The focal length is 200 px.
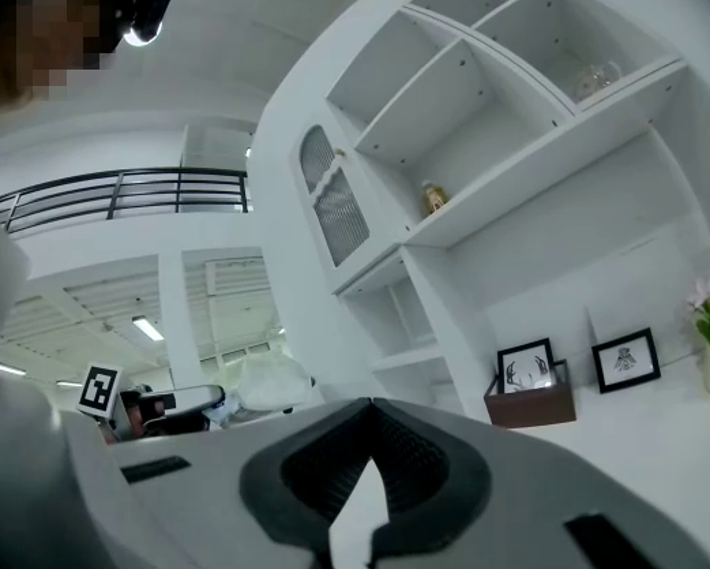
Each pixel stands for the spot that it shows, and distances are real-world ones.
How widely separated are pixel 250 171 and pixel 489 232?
112.74 inches

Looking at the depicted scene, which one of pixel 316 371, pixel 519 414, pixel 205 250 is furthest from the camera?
pixel 205 250

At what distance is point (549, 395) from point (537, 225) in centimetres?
40.5

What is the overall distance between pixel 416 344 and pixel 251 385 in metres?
0.63

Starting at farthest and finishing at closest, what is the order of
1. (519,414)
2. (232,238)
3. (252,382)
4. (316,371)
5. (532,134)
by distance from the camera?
(232,238)
(316,371)
(532,134)
(519,414)
(252,382)

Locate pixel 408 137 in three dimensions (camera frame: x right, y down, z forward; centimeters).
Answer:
(14.6, -43.5, 52.7)

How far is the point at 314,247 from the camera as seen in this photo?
4.077ft

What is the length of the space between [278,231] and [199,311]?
2765 mm

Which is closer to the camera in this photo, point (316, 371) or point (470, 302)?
point (470, 302)

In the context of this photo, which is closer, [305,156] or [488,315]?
[488,315]

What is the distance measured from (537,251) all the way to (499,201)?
7.08 inches

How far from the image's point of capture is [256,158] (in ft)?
6.95

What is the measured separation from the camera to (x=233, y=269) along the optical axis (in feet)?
8.82

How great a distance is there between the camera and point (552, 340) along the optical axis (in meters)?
0.38

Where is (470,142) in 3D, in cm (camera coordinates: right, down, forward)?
(32.7, -42.5, 48.9)

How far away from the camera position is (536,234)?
1.332 ft

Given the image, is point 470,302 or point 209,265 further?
point 209,265

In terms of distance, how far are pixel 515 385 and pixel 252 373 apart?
1.878ft

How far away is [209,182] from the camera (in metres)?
2.32

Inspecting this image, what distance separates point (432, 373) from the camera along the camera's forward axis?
67.0cm

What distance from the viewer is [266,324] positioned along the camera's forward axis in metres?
5.13

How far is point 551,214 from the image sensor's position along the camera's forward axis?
372 millimetres

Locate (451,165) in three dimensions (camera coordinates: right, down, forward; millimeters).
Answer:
(286, -368, 547)
